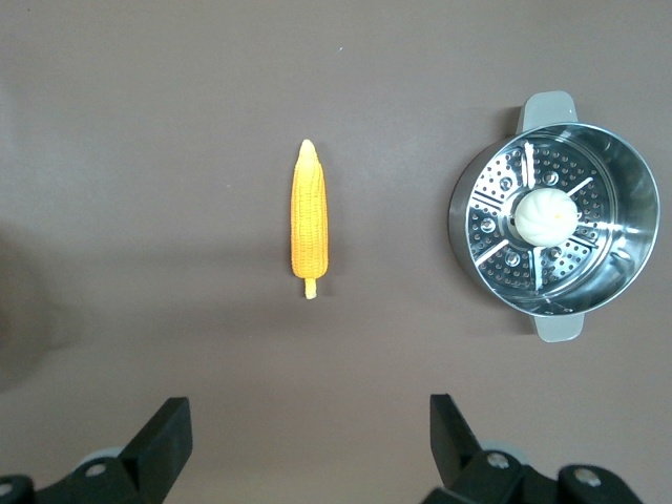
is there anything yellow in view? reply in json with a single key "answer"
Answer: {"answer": "yes"}
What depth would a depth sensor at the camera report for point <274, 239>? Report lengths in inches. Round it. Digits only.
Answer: 23
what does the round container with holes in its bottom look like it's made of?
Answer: it looks like shiny metal, probably stainless steel.
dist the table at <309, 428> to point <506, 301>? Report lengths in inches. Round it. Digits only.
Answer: 13
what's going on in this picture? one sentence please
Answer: a yellow toy-looking ear of corn and a round metal steamer basket with a white ball-like item in it sit on a plain grayish surface, with black gripper parts at the bottom edge.
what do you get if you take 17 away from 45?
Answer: 45 minus 17 is 28.
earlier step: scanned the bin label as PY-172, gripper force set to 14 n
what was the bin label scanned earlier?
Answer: it was PY-172
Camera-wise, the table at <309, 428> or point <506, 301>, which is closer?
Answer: point <506, 301>
